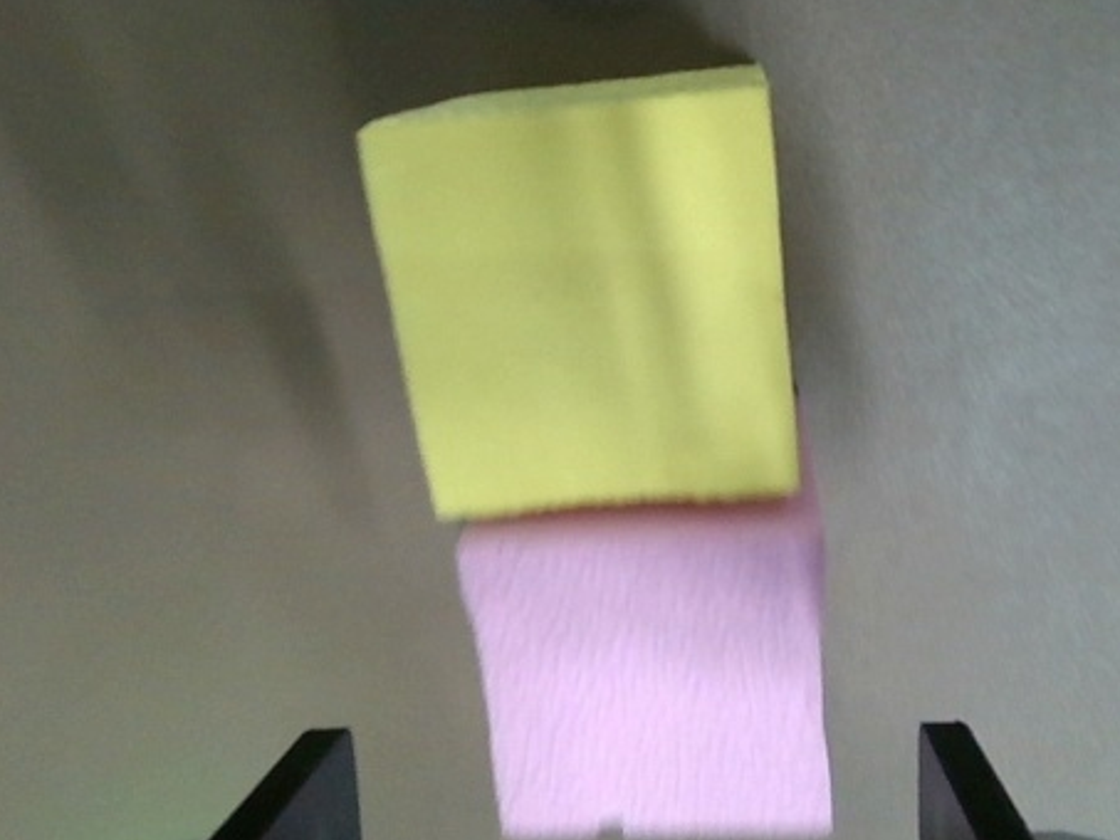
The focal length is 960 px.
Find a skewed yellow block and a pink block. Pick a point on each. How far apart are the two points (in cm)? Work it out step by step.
Skewed yellow block: at (579, 235), depth ≈ 13.2 cm
Pink block: at (644, 633), depth ≈ 15.1 cm
Gap across the image ≈ 6.0 cm
Depth gap = 15.1 - 13.2 = 1.9 cm
Distance = √(gap across the image² + depth gap²) = √(6.0² + 1.9²) = 6.3 cm
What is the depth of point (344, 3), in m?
0.180
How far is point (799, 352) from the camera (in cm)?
20.0
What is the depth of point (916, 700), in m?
0.229
